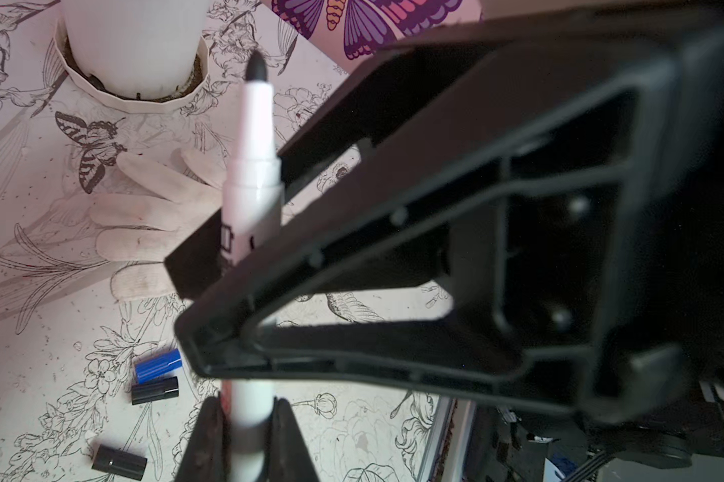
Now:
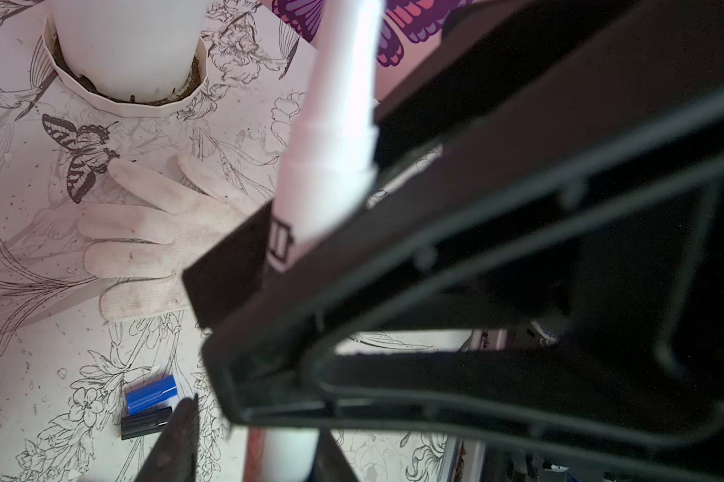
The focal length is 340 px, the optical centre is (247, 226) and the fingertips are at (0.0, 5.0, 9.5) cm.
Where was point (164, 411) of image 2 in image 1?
[170, 381]
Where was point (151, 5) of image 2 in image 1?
[154, 9]
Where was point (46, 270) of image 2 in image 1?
[62, 254]
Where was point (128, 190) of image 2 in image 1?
[135, 181]
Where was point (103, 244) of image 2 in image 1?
[113, 231]
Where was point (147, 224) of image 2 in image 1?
[153, 212]
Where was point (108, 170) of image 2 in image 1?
[116, 163]
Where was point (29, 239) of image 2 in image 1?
[46, 226]
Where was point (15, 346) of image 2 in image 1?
[36, 321]
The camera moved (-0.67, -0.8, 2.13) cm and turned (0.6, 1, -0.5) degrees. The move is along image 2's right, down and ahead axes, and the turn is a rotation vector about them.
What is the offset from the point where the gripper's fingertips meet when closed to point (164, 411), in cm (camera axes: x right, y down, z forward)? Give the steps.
Same point in image 1: (170, 381)
Lens distortion: small
Corrected for the turn = (170, 381) rotated by (-0.6, -1, 0.5) degrees = (162, 385)
Disparity in y = 385 − 411 = -26 px
Pixels from centre = 385 − 226 = 159 px
Depth = (focal length × move down − pixels from centre × move ahead) / disparity = (340 × (-0.8) − 159 × 2.13) / (-26) = (-272 − 338.67) / (-26) = -610.67 / (-26) = 23.5 cm
Right of the camera ≈ -5.7 cm
Down from the camera ≈ 12.1 cm
From the fingertips = (right, down, depth) − fingertips = (-5.7, 12.1, 23.5) − (0.0, 5.0, 9.5) = (-5.7, 7.1, 14.0) cm
Between the fingers? no
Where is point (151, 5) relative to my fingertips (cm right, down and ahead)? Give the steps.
Same point in image 1: (154, 9)
Lens distortion: small
Corrected for the turn = (154, 9) rotated by (-0.6, -1, 0.5) degrees = (150, 12)
Disparity in y = 12 − 5 = 7 px, too small to triangulate
Depth ≈ 25.4 cm
Right of the camera ≈ -7.1 cm
Down from the camera ≈ -15.5 cm
From the fingertips = (right, down, depth) − fingertips = (-7.1, -15.5, 25.4) − (0.0, 5.0, 9.5) = (-7.1, -20.5, 15.9) cm
Between the fingers? no
